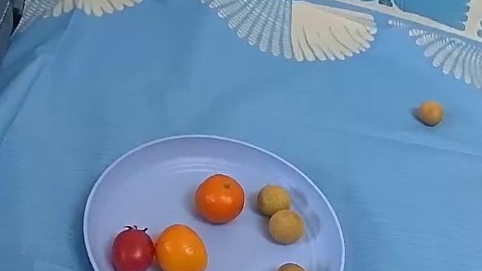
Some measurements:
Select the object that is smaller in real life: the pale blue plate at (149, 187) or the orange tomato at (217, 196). orange tomato
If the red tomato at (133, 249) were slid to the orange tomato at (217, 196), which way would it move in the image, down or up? up
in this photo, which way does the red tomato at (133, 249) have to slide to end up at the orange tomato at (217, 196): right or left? right
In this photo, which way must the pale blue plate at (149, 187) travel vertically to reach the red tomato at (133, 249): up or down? down
